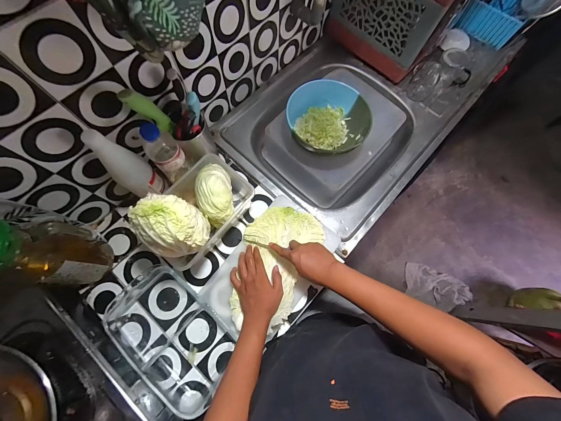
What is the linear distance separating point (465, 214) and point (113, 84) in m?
1.847

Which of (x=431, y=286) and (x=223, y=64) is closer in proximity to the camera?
(x=223, y=64)

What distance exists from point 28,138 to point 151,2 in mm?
315

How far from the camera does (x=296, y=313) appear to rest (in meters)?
0.570

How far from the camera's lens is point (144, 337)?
1.740ft

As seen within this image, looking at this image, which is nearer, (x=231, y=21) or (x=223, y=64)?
(x=231, y=21)

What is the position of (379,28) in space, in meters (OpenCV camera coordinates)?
(0.267, -0.493, 0.662)

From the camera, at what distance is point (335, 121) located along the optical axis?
634mm

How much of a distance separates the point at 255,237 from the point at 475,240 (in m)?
1.567

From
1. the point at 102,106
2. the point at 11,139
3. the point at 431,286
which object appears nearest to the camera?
the point at 11,139

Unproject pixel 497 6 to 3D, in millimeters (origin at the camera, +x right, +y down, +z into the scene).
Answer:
(648, -609, 731)

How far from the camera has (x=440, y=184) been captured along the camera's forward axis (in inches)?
60.43

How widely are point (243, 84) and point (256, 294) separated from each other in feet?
1.790

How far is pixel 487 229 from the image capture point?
150.8 cm

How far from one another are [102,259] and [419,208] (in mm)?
1559

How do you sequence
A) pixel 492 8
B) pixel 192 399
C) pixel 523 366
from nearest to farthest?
pixel 523 366 → pixel 192 399 → pixel 492 8

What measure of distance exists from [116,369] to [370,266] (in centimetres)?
125.3

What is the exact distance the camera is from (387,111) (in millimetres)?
685

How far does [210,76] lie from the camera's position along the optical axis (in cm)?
56.6

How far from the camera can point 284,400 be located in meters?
0.280

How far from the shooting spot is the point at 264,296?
52.0 cm

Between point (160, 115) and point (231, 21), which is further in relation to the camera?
point (231, 21)

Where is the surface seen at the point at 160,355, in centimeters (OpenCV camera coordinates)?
(-25.5, 30.9, 52.0)
